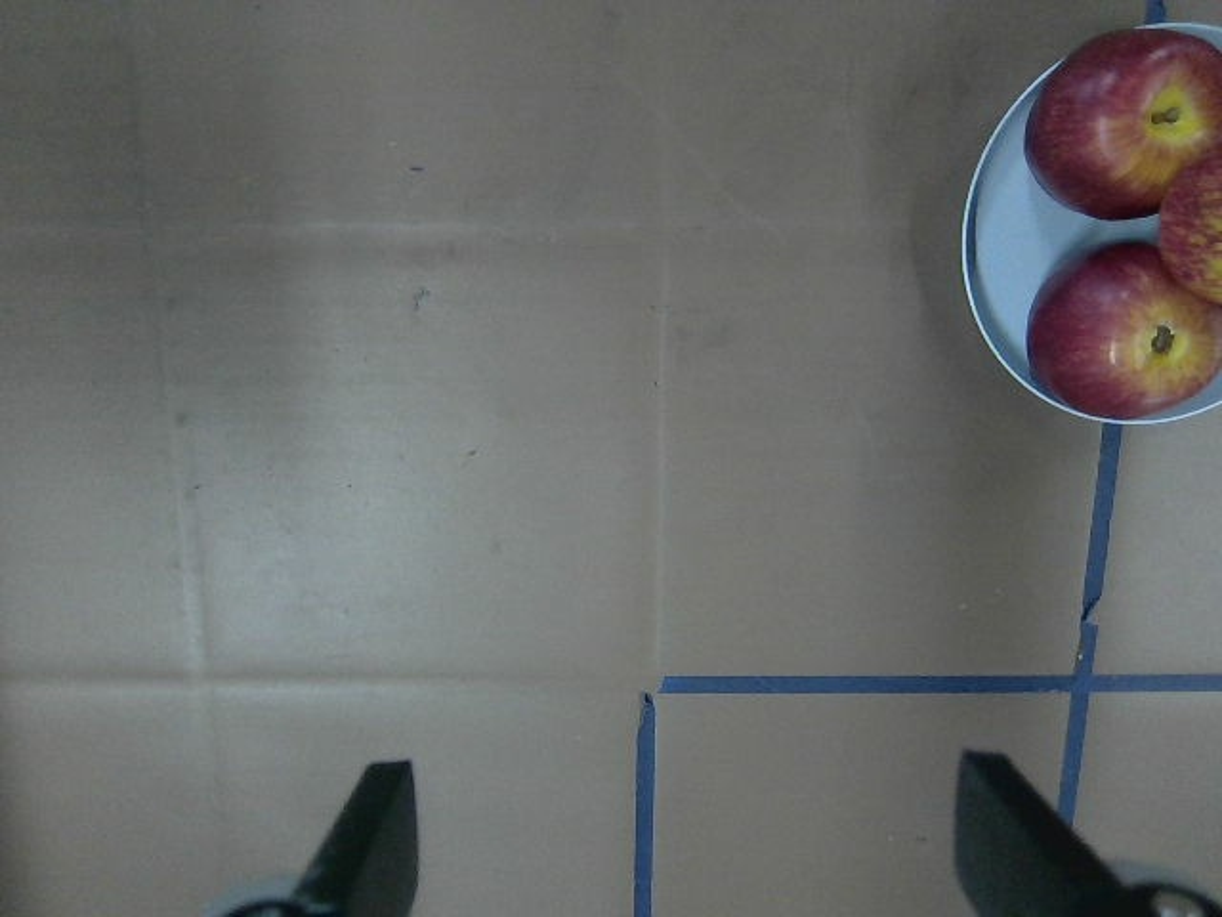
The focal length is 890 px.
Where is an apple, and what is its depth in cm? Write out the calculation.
Location: (1121, 342)
Opposite edges: (1053, 273), (1186, 398)
Apparent size = √((1186 - 1053)² + (398 - 273)²) = 183 px
True size ≈ 7.9 cm
Depth = focal length × true size / apparent size = 890 × 7.9 / 183 = 38.4 cm
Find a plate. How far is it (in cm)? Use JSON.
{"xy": [1020, 234], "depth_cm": 42.9}
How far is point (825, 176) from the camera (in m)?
0.43
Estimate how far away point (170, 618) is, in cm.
47.4
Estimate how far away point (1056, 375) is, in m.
0.40
